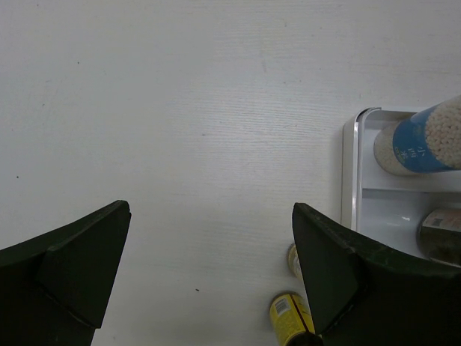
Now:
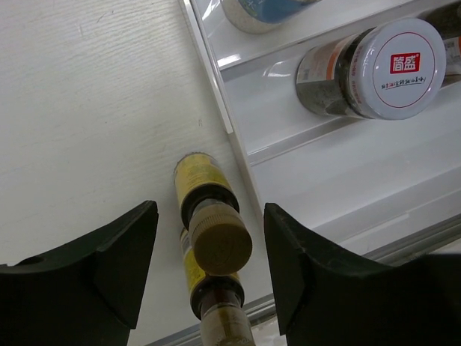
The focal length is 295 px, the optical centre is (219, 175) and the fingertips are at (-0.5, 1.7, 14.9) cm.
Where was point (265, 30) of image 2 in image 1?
[403, 174]
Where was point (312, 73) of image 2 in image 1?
[445, 223]
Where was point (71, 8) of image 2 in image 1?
[271, 114]
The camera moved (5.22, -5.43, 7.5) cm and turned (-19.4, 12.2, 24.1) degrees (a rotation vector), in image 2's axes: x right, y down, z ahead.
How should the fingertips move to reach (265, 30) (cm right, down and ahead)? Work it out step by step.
In image 1: (403, 174)
Lens distortion: small
Corrected for the turn = (403, 174) rotated by (19.4, -12.2, -24.1) degrees = (303, 14)
Parallax in x = 303 - 265 = 38 px
Pixels from centre = 303 - 219 = 84 px
Depth = (focal length × move right - pixels from centre × move ahead) / parallax = (295 × 5.22 - 84 × 7.5) / 38 = (1539.9 - 630) / 38 = 909.9 / 38 = 23.9 cm
Right of the camera ≈ 3.7 cm
Down from the camera ≈ -11.9 cm
From the fingertips = (right, down, depth) - fingertips = (3.7, -11.9, 23.9) - (-0.5, 1.7, 14.9) = (4.2, -13.6, 9.0) cm
Between the fingers? no
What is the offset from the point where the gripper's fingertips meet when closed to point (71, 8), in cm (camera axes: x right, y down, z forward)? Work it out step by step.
In image 1: (271, 114)
Lens distortion: small
Corrected for the turn = (271, 114) rotated by (19.4, -12.2, -24.1) degrees = (155, -5)
Parallax in x = 155 - 71 = 84 px
Pixels from centre = 155 - 219 = -64 px
Depth = (focal length × move right - pixels from centre × move ahead) / parallax = (295 × 5.22 - (-64) × 7.5) / 84 = (1539.9 - (-480)) / 84 = 2019.9 / 84 = 24.0 cm
Right of the camera ≈ -12.2 cm
Down from the camera ≈ -13.8 cm
From the fingertips = (right, down, depth) - fingertips = (-12.2, -13.8, 24.0) - (-0.5, 1.7, 14.9) = (-11.7, -15.5, 9.1) cm
Between the fingers? no
